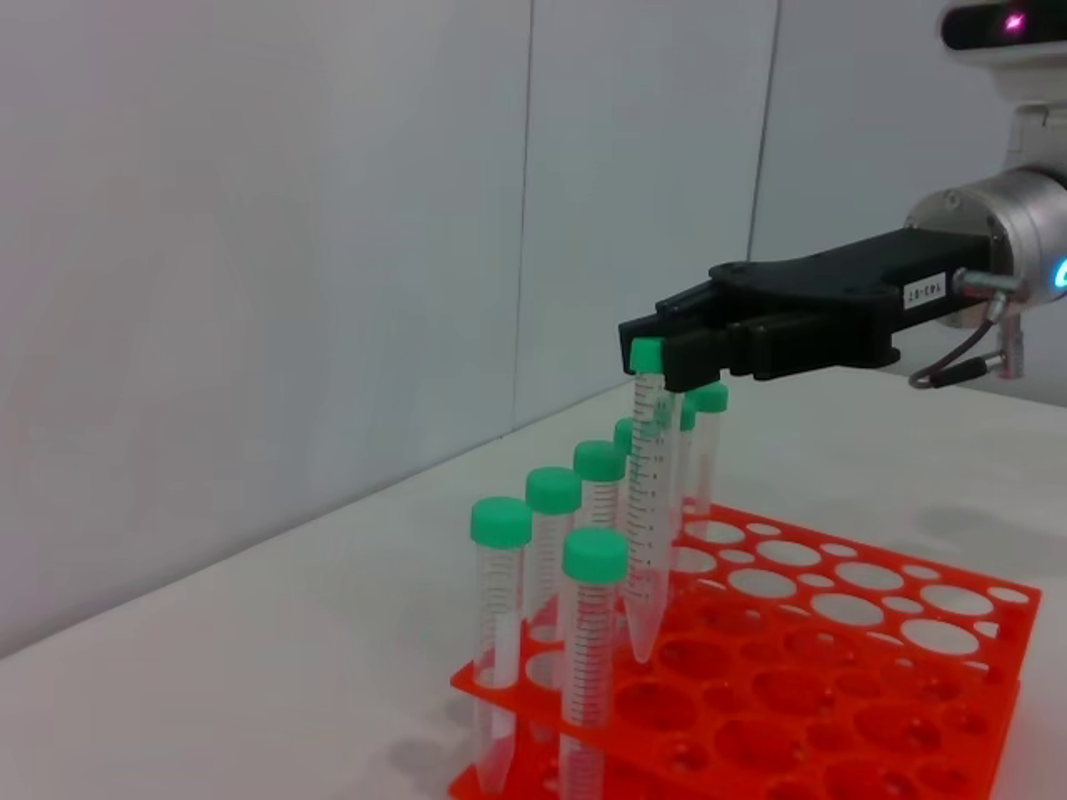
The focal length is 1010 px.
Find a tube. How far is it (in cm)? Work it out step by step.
Position in the image: (646, 502)
Endpoints: (649, 657), (656, 339)
Size in pixels = sqrt((656 - 649)**2 + (657 - 339)**2) = 318 px
Real size ~ 12.1 cm
Depth = focal length * real size / size in pixels = 1010 * 12.1 / 318 = 38.4 cm
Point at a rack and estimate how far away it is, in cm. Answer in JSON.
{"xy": [1012, 605], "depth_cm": 43.0}
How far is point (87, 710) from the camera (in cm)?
41.8
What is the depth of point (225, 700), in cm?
42.9
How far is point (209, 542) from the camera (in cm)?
54.4
